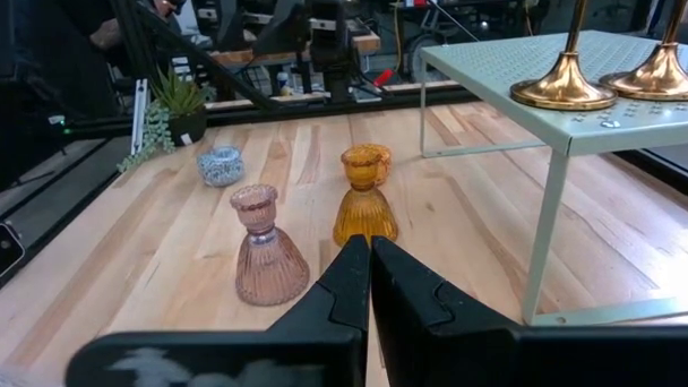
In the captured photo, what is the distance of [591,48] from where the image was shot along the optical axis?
40.0cm

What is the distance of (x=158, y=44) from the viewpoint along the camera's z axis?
2.218 feet

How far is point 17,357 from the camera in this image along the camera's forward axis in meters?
0.291

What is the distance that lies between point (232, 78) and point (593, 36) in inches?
23.00

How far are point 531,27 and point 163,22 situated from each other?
4.205 metres

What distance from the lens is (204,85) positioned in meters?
0.670

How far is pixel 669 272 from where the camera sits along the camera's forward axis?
1.031 feet

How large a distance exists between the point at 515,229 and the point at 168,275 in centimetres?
35.7

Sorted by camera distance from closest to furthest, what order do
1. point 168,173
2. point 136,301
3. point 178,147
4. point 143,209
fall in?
point 136,301 < point 143,209 < point 168,173 < point 178,147

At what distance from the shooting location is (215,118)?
750 millimetres

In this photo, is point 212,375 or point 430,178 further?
point 430,178

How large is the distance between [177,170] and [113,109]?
368 mm

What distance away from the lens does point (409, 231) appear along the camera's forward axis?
15.54 inches

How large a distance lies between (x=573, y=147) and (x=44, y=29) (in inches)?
40.24

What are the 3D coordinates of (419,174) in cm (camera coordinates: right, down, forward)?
(10.2, -2.5, 50.2)

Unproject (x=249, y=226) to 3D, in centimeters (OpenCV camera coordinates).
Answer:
(-7.8, 2.8, 30.4)

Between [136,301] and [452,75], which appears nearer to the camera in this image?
[136,301]

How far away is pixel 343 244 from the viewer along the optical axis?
37.7cm

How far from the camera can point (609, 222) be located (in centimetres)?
38.0

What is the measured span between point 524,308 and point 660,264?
6.07 inches

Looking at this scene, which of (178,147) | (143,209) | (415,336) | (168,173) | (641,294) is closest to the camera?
(415,336)

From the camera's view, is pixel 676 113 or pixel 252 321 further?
pixel 252 321

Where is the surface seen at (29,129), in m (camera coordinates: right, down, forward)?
(-0.584, -0.119, 0.672)
